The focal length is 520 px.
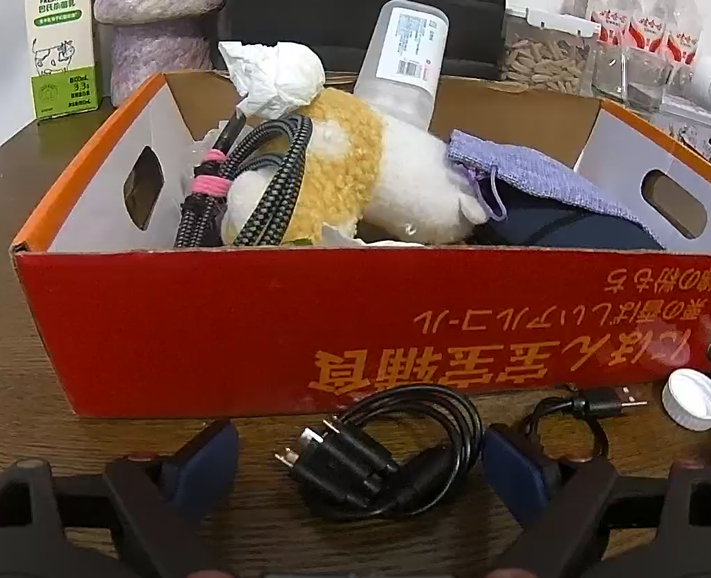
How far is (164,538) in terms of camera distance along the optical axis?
0.223 feet

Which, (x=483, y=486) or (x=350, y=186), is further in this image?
(x=350, y=186)

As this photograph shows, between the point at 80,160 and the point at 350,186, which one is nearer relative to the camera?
the point at 80,160

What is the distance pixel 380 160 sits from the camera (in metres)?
0.235

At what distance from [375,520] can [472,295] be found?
0.238ft

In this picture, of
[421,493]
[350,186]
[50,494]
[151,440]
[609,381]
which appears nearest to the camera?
[50,494]

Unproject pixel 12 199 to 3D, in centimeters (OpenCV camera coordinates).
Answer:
(-24.5, -6.5, 30.6)

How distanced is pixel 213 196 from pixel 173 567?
0.189 m

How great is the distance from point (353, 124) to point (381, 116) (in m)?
0.023

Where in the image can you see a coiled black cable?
(395, 459)

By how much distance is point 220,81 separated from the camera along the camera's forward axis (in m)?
0.314

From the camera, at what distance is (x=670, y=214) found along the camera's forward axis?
0.929 ft

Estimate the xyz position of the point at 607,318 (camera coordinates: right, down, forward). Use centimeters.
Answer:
(8.8, 1.0, 16.5)

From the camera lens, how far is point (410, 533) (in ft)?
0.463

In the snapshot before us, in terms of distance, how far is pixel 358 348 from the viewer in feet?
0.514

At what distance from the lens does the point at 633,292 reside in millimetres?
159

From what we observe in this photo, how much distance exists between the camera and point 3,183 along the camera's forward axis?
1.075 feet

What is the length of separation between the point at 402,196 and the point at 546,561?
7.74 inches
